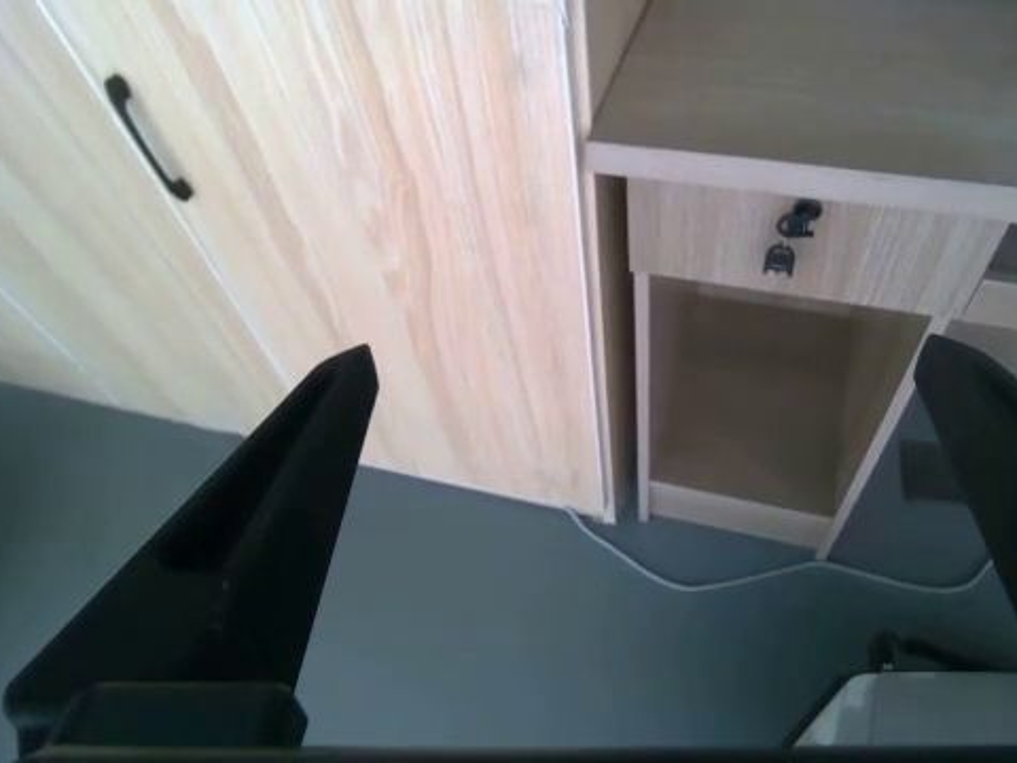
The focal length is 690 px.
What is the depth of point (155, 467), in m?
1.16
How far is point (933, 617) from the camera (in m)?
1.01
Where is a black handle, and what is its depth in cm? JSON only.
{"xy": [119, 92], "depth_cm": 58.8}
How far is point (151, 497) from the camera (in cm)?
112.8
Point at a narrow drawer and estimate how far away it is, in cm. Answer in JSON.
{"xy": [886, 257], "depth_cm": 58.0}
